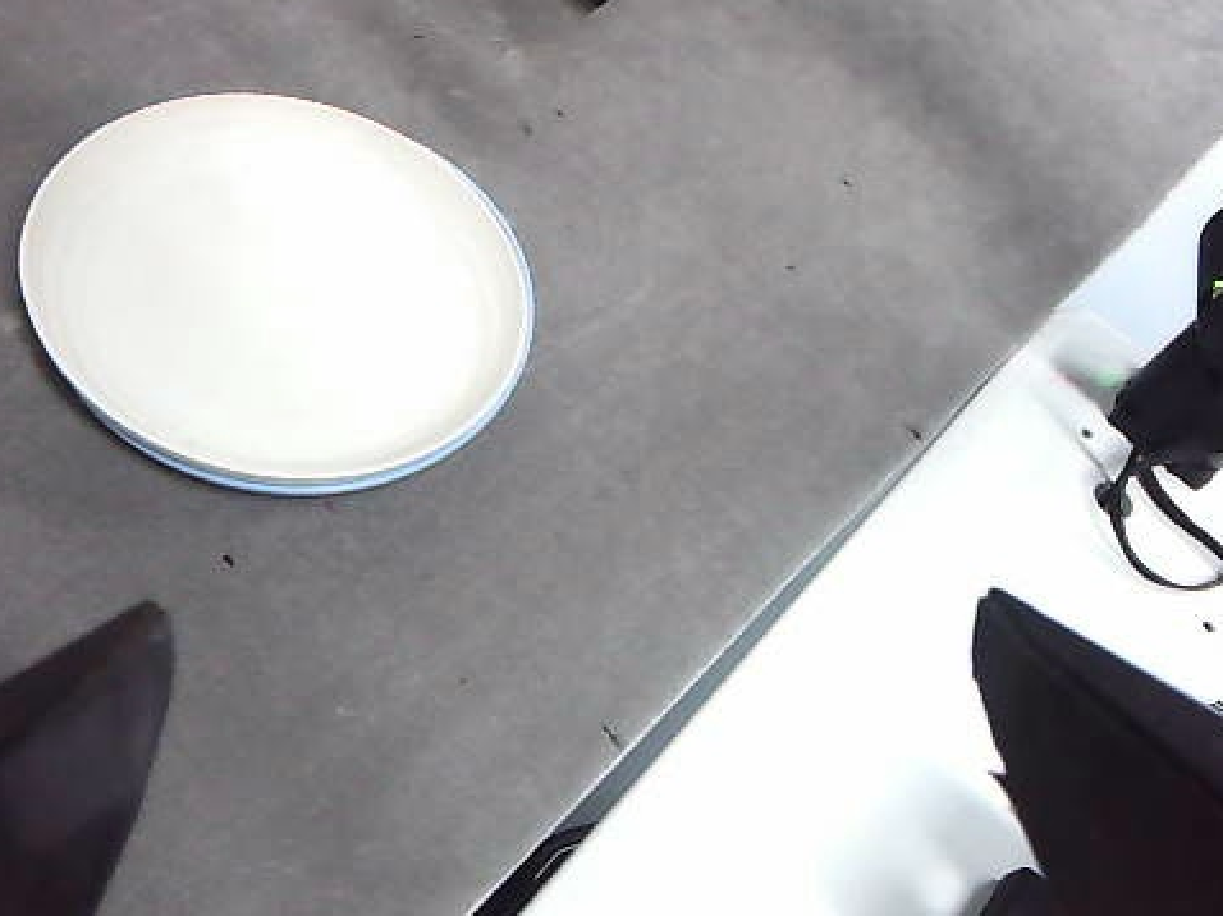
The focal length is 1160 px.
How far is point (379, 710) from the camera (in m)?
0.42
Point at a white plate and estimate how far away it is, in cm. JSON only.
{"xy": [277, 290], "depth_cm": 50.3}
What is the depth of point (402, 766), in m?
0.41
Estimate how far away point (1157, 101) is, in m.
0.78
